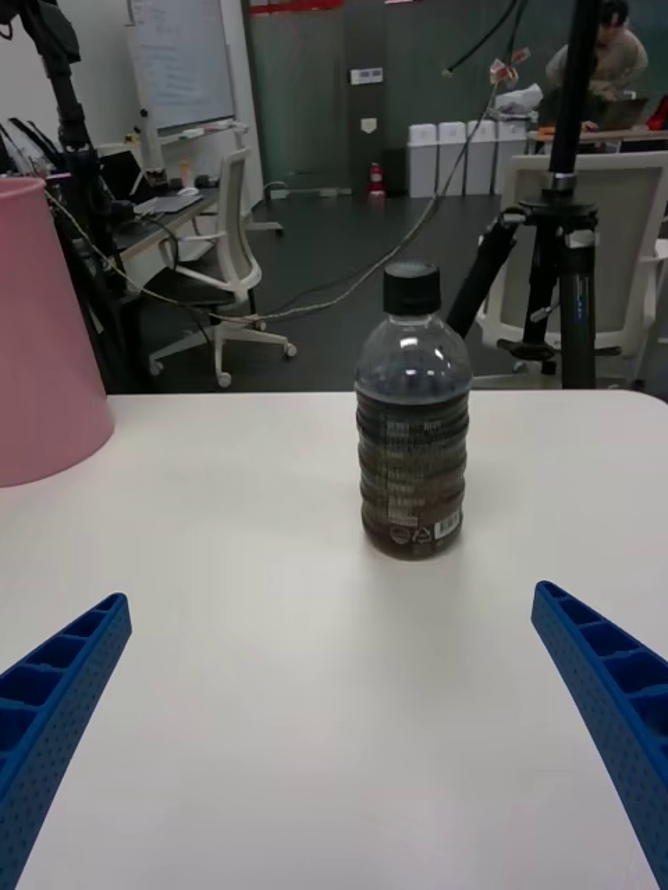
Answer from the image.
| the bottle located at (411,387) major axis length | 18.3cm |
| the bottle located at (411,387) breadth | 6.2cm |
